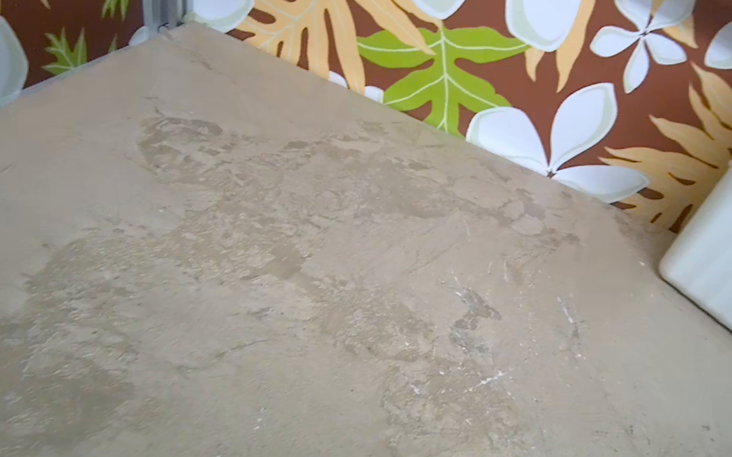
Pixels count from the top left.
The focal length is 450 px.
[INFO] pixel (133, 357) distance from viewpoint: 24 centimetres
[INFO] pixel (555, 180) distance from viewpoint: 52 centimetres
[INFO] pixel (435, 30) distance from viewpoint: 52 centimetres
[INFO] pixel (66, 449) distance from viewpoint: 20 centimetres
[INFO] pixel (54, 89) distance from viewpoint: 38 centimetres
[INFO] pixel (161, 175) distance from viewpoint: 34 centimetres
